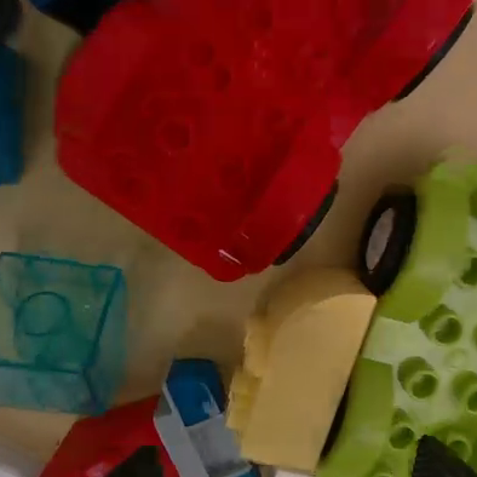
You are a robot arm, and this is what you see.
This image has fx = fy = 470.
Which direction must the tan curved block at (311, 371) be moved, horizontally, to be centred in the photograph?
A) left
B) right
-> A
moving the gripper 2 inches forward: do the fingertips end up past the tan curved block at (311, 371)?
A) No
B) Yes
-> B
